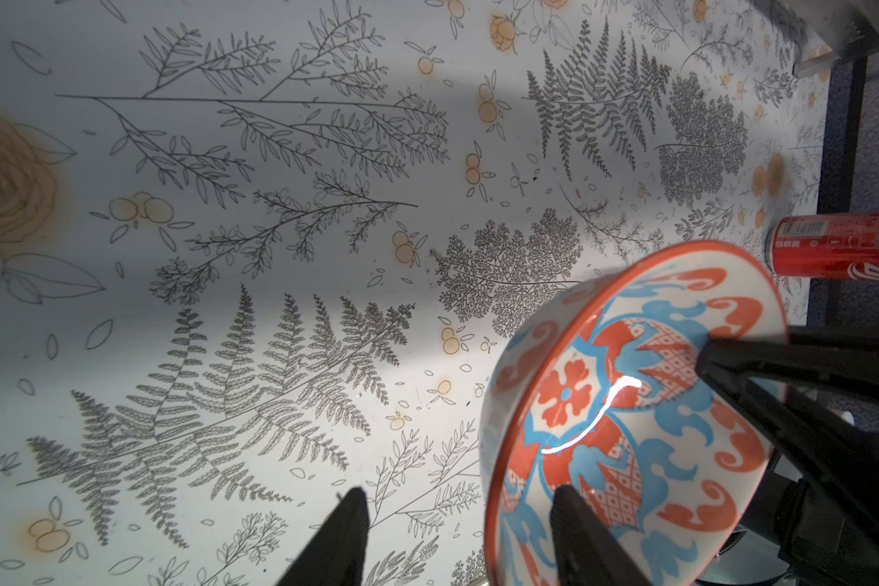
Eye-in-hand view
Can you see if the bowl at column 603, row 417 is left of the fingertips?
no
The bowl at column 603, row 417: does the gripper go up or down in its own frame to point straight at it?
down
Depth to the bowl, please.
0.151 m
